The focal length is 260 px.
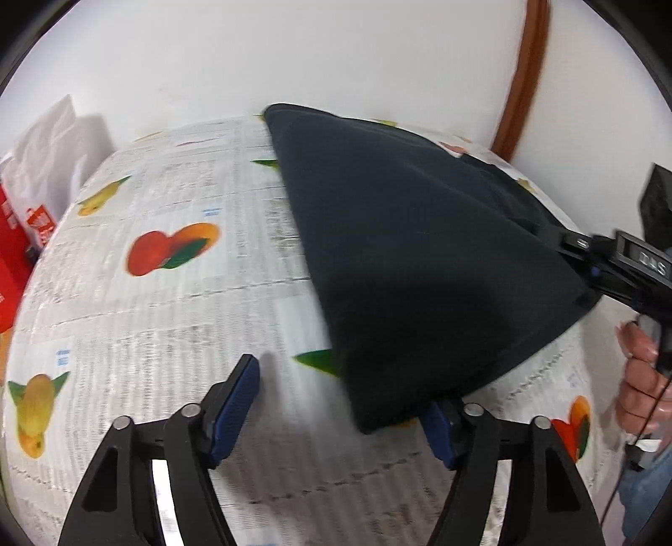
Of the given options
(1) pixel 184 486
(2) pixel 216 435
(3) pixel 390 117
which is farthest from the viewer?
(3) pixel 390 117

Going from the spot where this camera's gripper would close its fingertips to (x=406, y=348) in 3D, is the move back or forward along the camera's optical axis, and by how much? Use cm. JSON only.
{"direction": "back", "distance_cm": 4.0}

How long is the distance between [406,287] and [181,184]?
0.848 feet

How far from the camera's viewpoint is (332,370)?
0.418 ft

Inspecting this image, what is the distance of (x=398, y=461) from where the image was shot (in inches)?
3.95

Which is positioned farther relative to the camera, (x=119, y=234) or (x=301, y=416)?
(x=119, y=234)

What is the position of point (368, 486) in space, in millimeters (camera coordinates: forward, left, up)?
(92, -16, -89)

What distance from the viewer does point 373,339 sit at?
0.306 ft

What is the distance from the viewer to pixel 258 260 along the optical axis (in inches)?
6.71

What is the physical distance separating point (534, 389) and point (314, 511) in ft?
0.50

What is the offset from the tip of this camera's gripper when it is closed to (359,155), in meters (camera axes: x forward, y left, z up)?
(0.011, -0.016, 0.116)

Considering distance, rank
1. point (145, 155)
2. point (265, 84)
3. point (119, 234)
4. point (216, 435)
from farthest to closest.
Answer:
point (265, 84) → point (145, 155) → point (119, 234) → point (216, 435)

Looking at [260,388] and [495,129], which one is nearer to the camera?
[260,388]

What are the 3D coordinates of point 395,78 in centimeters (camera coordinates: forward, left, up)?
(40.7, -13.3, 45.6)

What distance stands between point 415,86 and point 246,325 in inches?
23.92

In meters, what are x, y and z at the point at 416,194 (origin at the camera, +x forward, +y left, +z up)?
(0.121, -0.042, 0.049)

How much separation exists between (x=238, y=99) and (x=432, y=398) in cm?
53.4

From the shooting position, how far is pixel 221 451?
0.06 meters

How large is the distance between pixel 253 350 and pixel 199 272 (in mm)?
71

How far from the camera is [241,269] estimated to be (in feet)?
0.54

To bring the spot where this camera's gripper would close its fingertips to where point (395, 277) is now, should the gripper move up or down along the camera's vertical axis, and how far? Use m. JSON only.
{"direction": "up", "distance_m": 0.040}

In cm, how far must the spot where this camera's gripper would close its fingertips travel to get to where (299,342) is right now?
2.0

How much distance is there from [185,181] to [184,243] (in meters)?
0.11

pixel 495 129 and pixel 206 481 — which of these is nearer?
pixel 206 481

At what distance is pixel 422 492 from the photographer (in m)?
0.09

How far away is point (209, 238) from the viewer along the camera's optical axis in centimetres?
17.9

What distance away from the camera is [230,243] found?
0.18m
